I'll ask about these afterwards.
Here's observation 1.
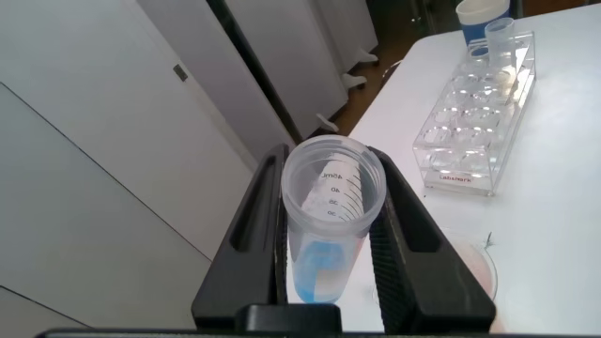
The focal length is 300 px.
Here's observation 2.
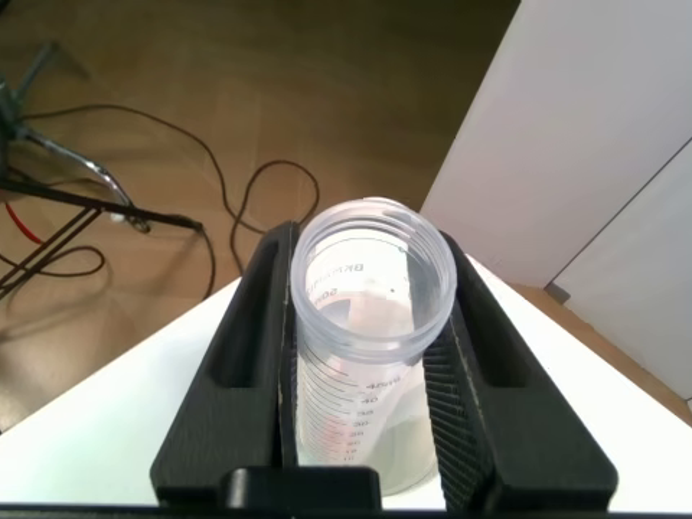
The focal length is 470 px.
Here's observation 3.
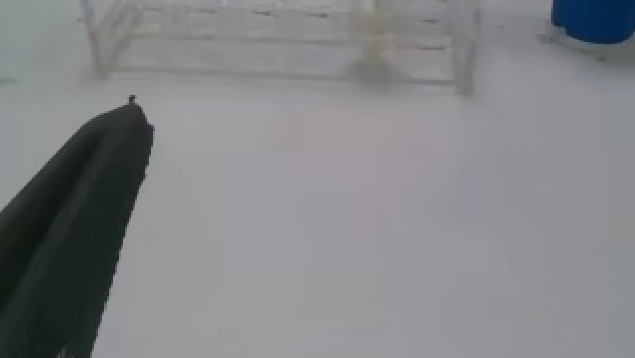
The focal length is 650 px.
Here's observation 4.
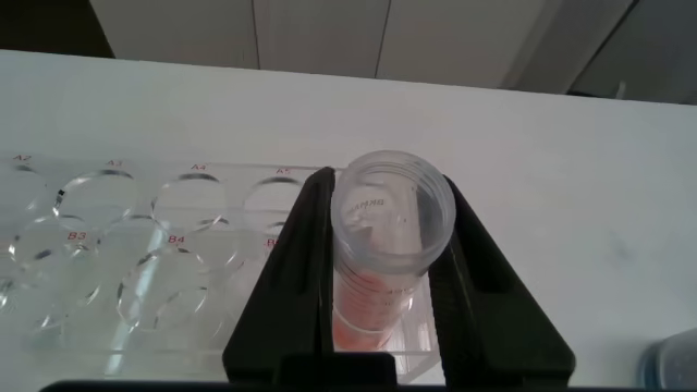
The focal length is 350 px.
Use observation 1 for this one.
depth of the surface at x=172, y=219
roughly 44.5 inches
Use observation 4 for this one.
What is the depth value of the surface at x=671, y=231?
roughly 9.6 inches
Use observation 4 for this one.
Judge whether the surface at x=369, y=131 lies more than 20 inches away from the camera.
no
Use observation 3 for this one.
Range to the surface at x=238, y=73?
roughly 16.5 inches
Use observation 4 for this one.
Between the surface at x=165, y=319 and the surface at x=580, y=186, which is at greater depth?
the surface at x=580, y=186
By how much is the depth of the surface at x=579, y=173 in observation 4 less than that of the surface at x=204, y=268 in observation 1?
39.8 inches
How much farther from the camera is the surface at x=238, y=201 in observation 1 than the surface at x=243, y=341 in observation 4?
41.0 inches
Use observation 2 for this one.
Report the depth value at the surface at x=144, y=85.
roughly 61.8 inches
